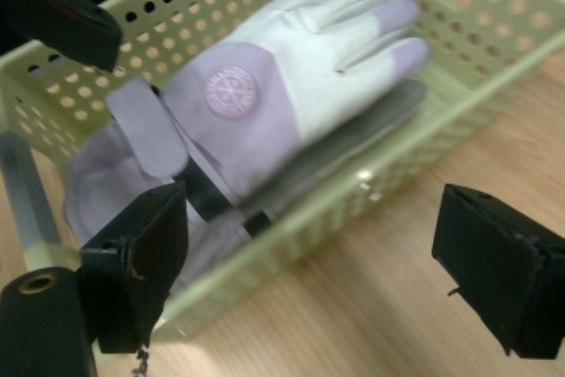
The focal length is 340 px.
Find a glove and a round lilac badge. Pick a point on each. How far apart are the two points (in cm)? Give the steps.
Glove: pixel (317, 55), depth ≈ 19.5 cm
Round lilac badge: pixel (229, 84), depth ≈ 19.3 cm
Difference in the image plane ≈ 5.3 cm
Depth difference = 19.5 − 19.3 = 0.2 cm
Straight-line distance = √(difference in the image plane² + depth difference²) = √(5.3² + 0.2²) = 5.3 cm
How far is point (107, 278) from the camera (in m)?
0.063
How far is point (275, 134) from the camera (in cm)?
18.7
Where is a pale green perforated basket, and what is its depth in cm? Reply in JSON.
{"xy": [493, 36], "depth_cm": 21.6}
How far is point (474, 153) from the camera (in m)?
0.233
